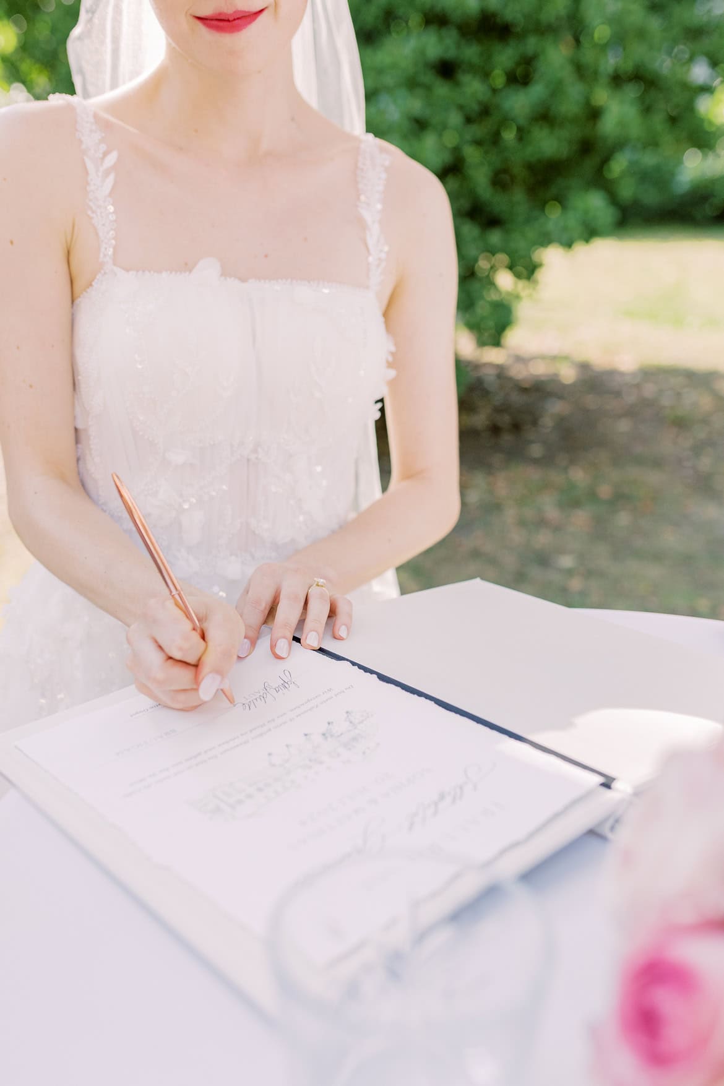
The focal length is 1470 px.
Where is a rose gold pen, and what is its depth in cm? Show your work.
Location: (163, 567)
Edges: (113, 471), (234, 704)
Apparent size = √((234 - 113)² + (704 - 471)²) = 263 px
Physical size ≈ 15.2 cm
Distance = focal length · physical size / apparent size = 1470 · 15.2 / 263 = 85.0 cm
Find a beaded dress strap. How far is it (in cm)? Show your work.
Location: (96, 176)
Edges: (81, 98), (112, 263)
Apparent size = √((112 - 81)² + (263 - 98)²) = 168 px
Physical size ≈ 12.8 cm
Distance = focal length · physical size / apparent size = 1470 · 12.8 / 168 = 112.0 cm
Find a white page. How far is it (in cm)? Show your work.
Location: (302, 779)
Edges: (15, 744), (597, 783)
Apparent size = √((597 - 15)² + (783 - 744)²) = 583 px
Physical size ≈ 30.5 cm
Distance = focal length · physical size / apparent size = 1470 · 30.5 / 583 = 76.9 cm
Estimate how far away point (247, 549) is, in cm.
122.2
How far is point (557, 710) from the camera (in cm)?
84.0
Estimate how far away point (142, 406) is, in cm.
114.4
